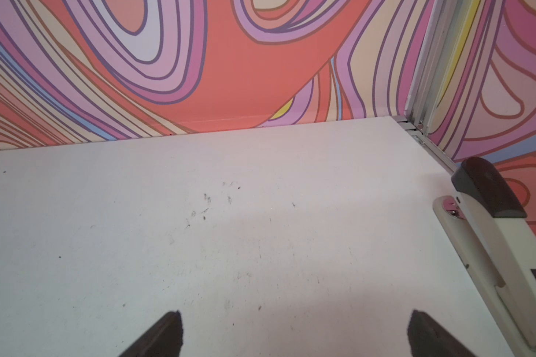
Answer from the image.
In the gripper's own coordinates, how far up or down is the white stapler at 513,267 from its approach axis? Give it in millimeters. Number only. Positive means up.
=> -36
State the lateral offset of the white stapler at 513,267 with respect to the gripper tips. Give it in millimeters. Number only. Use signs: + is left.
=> -152
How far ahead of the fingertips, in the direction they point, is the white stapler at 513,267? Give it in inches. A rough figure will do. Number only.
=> 3
